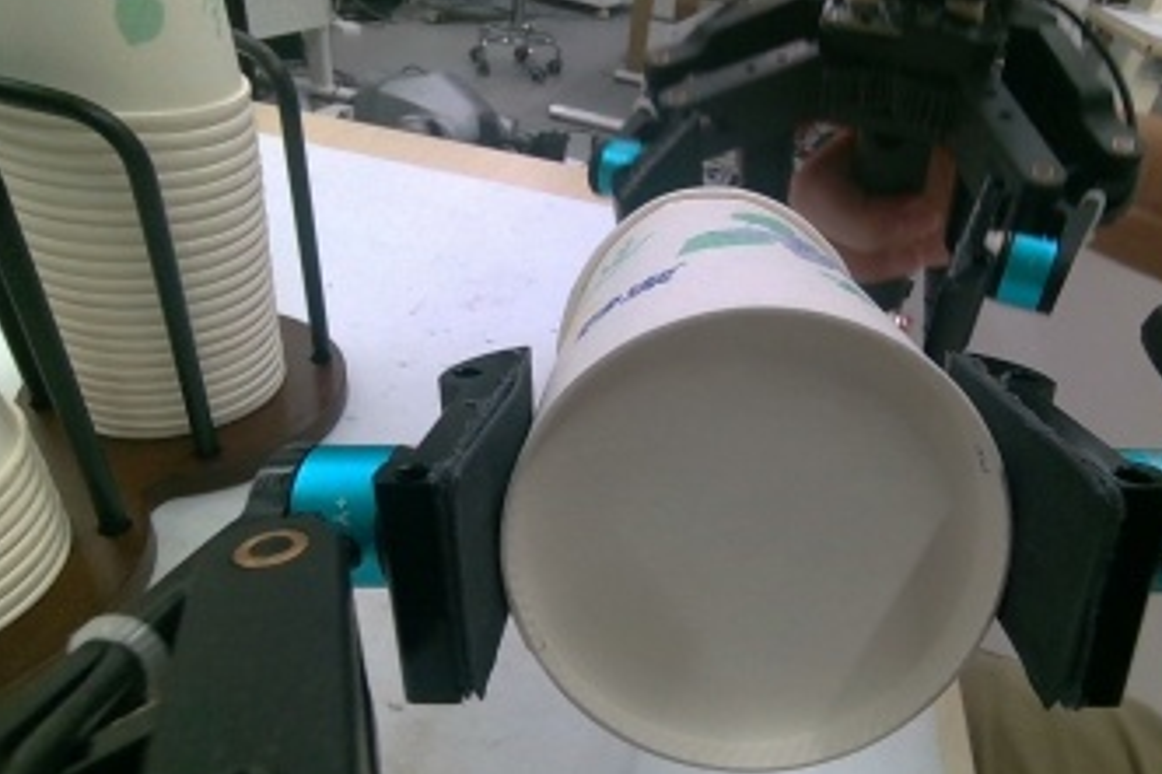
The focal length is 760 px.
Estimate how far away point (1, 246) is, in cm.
17.0
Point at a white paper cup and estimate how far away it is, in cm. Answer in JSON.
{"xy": [757, 506], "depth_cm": 8.0}
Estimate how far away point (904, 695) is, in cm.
8.4
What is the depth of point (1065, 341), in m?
1.837
